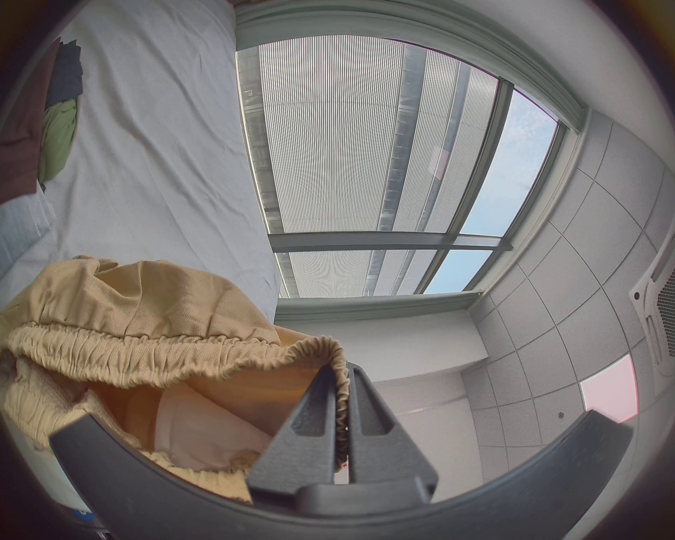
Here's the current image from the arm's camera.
Estimate the distance from the camera to point column 452, row 324. Answer in m.

2.23 m.

Kindly provide the distance between point column 421, row 259 and point column 452, row 324. Answer in m.

1.22 m.

Let me know the depth of point column 421, row 259. Answer in m.

1.77 m.

Quick one: how much further out is point column 489, row 286 than point column 307, row 194, in m?

0.66 m.

Could you estimate how far point column 410, row 118 is from the camera, in m?

0.88 m.

how far is point column 400, row 206 from point column 307, row 194 in real life
Answer in m.

0.74 m.

Find the depth of point column 478, row 368. Answer in m.

1.99 m.

How far is point column 400, row 206 from me, looking through this camera, in m?

1.39 m.

